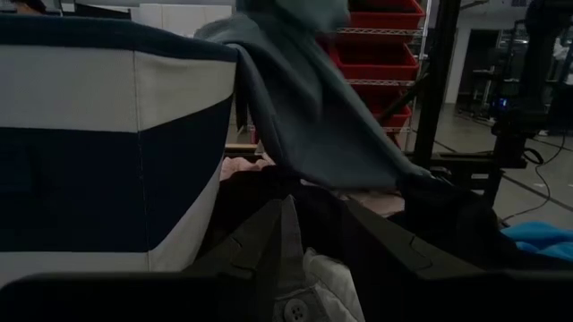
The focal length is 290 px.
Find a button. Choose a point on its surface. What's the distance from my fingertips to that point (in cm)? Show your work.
Where the fingertips would meet: at (315, 214), depth ≈ 11.0 cm
Button: at (295, 308), depth ≈ 18.2 cm
Ahead = object depth − fingertip depth = 18.2 − 11.0 = 7.2 cm
Right of the fingertips ≈ -0.6 cm
Down from the fingertips ≈ 7.2 cm
Total distance = √(ahead² + right² + down²) = √(7.2² + (-0.6)² + 7.2²) = 10.2 cm
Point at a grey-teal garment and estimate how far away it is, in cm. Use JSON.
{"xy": [309, 148], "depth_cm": 29.1}
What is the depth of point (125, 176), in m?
0.131
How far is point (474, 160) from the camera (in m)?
0.785
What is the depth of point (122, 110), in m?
0.119
